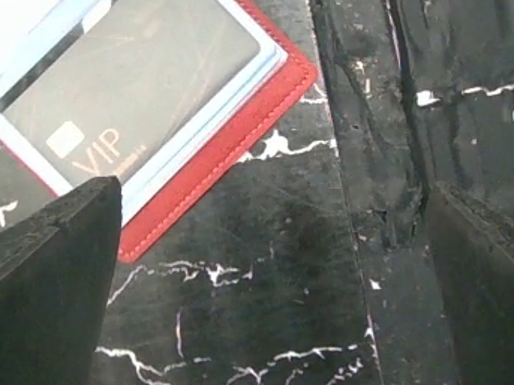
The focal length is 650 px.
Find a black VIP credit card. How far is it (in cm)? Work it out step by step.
Location: (117, 89)
Edge pixels: (78, 23), (180, 130)
Size in pixels = √((180 − 78)² + (130 − 23)²) = 148 px
Actual size ≈ 5.4 cm
Distance = focal length × actual size ÷ size in pixels = 650 × 5.4 ÷ 148 = 23.7 cm
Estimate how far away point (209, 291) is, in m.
0.248
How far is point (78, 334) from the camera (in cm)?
12.0
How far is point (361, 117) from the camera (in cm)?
25.8
